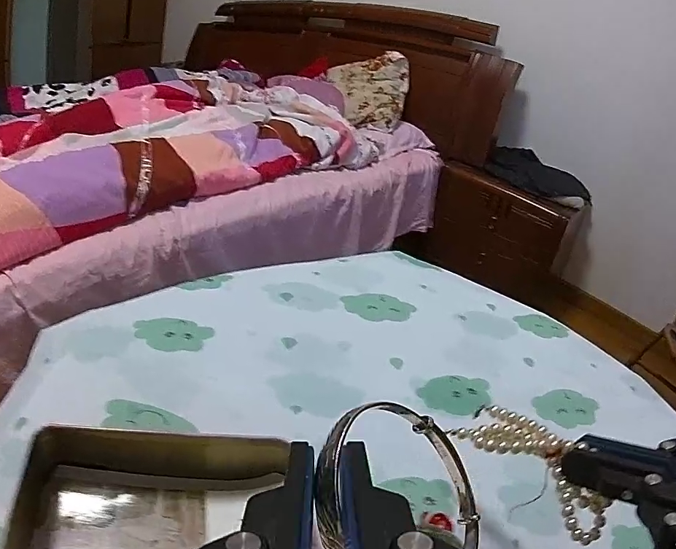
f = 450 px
Distance of the spot at (366, 63) from the lens? Answer: 177.7 cm.
Compare the depth of the spot at (75, 427) and the spot at (556, 90). Which is farther? Answer: The spot at (556, 90).
Determine whether the spot at (253, 135) or the spot at (170, 538) is closer to the camera. Answer: The spot at (170, 538).
how far apart the spot at (245, 211) and the spot at (253, 135) Answer: 30.7 cm.
What's the depth to the spot at (245, 211)? Answer: 102.7 cm.
Give me the depth of the spot at (259, 180). Answer: 112.9 cm.
